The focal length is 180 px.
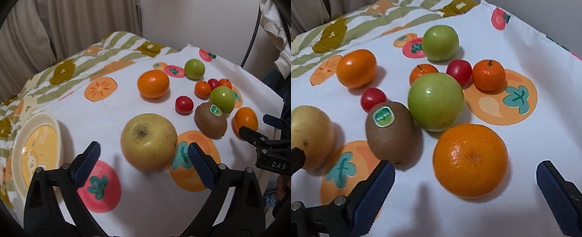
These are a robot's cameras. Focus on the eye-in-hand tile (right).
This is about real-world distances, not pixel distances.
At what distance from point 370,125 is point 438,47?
0.438 feet

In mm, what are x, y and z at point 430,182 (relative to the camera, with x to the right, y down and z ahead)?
(-7, 57, 155)

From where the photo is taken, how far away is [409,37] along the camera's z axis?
1.000ft

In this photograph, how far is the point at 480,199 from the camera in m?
0.14

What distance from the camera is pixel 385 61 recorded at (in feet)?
0.89

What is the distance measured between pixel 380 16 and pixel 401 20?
176 millimetres

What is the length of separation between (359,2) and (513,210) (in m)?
1.42

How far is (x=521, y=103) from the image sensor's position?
0.19 m

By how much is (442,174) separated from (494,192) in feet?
0.17

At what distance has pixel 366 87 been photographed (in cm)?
24.3

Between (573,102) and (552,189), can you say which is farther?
(573,102)

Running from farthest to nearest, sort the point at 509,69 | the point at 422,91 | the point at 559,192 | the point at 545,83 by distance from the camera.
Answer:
the point at 509,69 > the point at 545,83 > the point at 422,91 > the point at 559,192

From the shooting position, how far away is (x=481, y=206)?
0.13m

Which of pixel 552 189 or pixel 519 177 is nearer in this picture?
pixel 552 189

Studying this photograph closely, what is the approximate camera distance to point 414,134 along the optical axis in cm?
16.5

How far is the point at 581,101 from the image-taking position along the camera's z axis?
13.0 centimetres

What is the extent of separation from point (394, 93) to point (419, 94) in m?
0.08

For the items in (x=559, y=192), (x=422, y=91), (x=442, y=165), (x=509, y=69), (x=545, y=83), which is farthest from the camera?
(x=509, y=69)

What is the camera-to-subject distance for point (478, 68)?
0.20 m

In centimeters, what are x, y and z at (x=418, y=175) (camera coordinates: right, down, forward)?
(-1.7, 5.2, 16.1)

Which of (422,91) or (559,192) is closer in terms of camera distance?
(559,192)

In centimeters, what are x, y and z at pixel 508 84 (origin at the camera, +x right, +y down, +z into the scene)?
(8.8, -4.2, 20.7)
